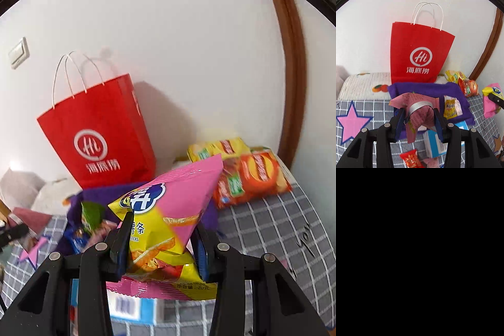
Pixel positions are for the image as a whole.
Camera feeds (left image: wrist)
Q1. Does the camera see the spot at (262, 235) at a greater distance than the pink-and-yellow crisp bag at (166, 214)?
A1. Yep

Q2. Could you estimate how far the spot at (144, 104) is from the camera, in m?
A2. Approx. 0.398 m

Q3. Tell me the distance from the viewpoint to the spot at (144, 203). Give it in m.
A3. Approx. 0.092 m

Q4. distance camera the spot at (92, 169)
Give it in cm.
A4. Approx. 37.4 cm

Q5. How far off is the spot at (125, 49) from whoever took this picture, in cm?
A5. Approx. 29.7 cm

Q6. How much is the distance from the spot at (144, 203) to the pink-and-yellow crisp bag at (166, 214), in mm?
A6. Approx. 16 mm

